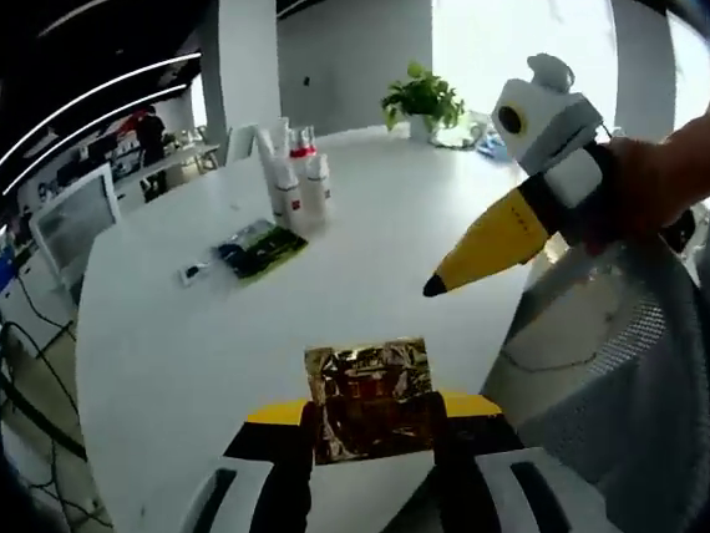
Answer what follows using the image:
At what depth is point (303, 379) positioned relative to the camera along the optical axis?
8.46 inches

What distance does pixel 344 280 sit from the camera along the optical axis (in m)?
0.32

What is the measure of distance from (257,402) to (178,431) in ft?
0.29

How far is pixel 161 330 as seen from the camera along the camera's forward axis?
267 millimetres

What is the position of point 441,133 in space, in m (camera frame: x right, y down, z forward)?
(0.381, -0.605, 1.044)

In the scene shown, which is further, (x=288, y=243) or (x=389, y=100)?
(x=389, y=100)

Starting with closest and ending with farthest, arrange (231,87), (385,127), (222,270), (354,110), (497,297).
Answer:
(497,297) < (222,270) < (385,127) < (231,87) < (354,110)

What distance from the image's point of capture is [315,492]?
13.5cm

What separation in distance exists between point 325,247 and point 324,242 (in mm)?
13

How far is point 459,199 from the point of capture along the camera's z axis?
500 mm

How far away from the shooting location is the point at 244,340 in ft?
0.83

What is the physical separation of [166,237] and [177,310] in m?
0.29

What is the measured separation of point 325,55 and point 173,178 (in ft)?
10.01

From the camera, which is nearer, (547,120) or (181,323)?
(547,120)

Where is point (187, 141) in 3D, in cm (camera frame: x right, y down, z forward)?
(-323.8, -239.7, 389.7)

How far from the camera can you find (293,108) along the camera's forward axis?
2.99 meters

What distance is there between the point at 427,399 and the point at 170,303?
1.182 ft

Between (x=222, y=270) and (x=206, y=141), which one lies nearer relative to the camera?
(x=222, y=270)

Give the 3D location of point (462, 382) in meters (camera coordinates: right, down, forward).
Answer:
(0.091, 0.099, 0.196)

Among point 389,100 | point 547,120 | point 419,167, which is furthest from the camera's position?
point 389,100

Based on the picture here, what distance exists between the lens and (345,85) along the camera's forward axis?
8.204ft

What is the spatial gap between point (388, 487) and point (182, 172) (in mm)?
4925

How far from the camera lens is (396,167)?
2.310 feet
